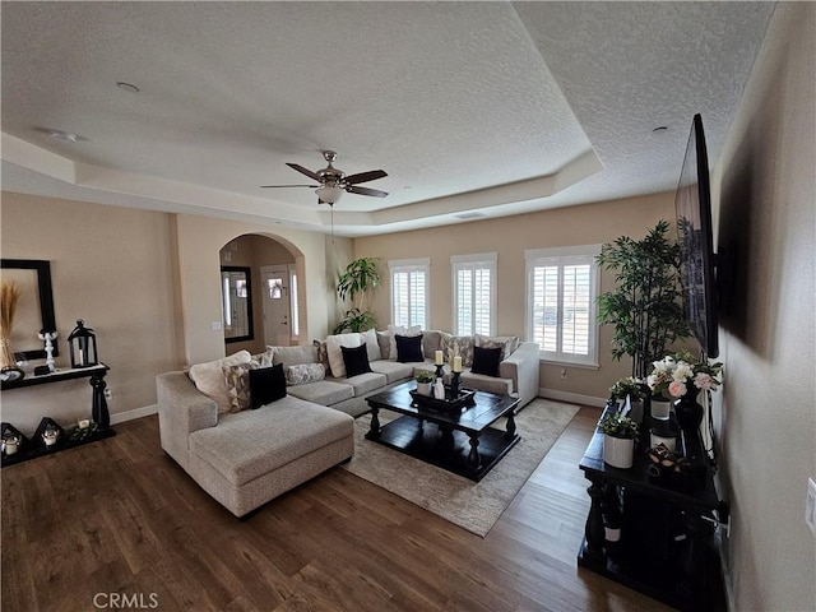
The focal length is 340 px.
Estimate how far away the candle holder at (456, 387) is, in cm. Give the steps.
Edges: (456, 372), (454, 398)
Physical size ~ 27.8 cm
Size in pixels = sqrt((456 - 454)**2 + (398 - 372)**2) = 26 px
Depth = focal length * physical size / size in pixels = 340 * 27.8 / 26 = 363.5 cm
